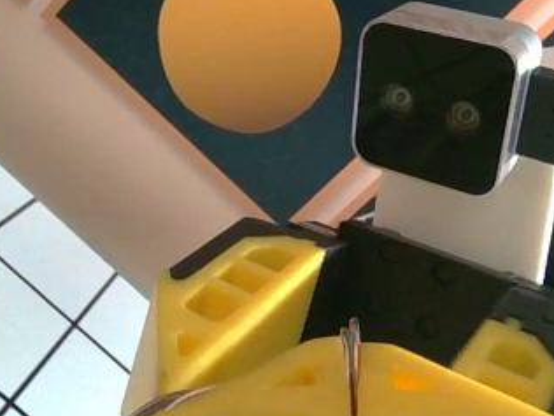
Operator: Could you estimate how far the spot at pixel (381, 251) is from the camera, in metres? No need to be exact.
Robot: 0.19 m.
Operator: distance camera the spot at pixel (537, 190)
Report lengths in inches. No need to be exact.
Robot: 7 in.
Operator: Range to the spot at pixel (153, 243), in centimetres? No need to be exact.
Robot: 76 cm.
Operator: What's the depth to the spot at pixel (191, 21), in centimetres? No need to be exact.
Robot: 66 cm.
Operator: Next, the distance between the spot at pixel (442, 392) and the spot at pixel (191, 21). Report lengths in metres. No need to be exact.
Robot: 0.63 m.
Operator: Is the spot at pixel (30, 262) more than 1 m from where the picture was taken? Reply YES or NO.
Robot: NO.
